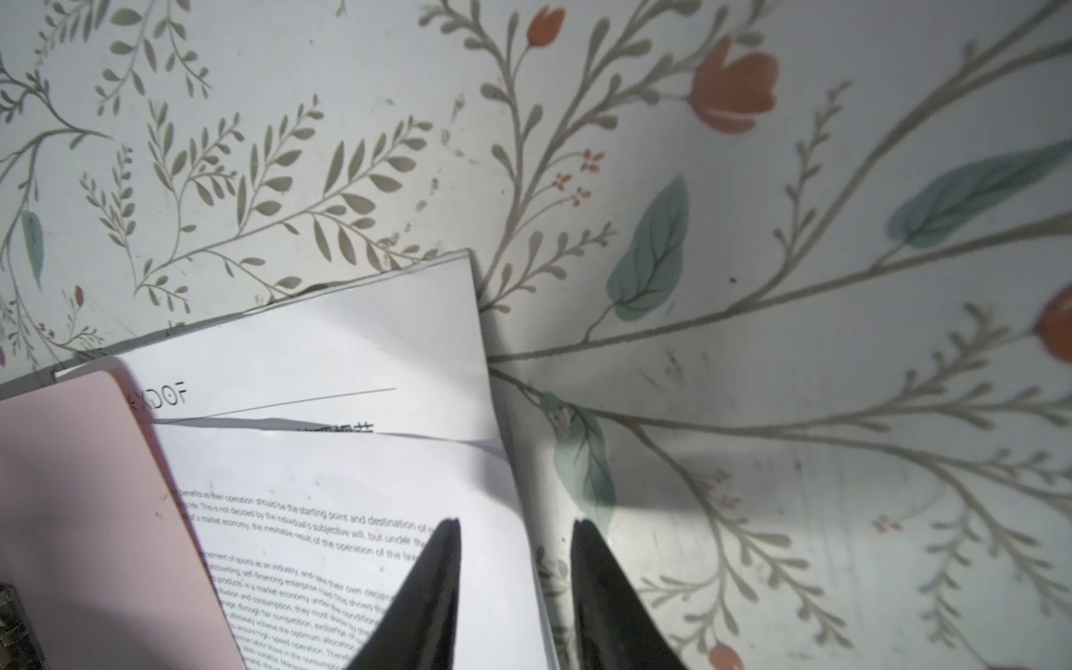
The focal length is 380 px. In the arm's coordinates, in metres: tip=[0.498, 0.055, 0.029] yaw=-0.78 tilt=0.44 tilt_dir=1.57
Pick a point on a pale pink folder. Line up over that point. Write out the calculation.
Pale pink folder: pixel (102, 566)
Where the gripper would land: (530, 502)
Gap right in the image ~ -0.230 m
Gap up in the image ~ -0.080 m
Image right, in the arm's axes = (cos(yaw), sin(yaw)) = (cos(-0.78), sin(-0.78)) = (0.711, -0.703)
Image up, in the arm's axes = (-sin(yaw), cos(yaw)) = (0.703, 0.711)
Move = gap right * image right + gap up * image up = -0.230 * (0.711, -0.703) + (-0.080) * (0.703, 0.711) = (-0.220, 0.105) m
New position = tip + move = (0.498, 0.055) + (-0.220, 0.105) = (0.278, 0.160) m
Distance to move = sqrt((-0.220)**2 + 0.105**2) = 0.244 m
Lined up before the move (within 0.02 m)? 0.244 >= 0.02, so no
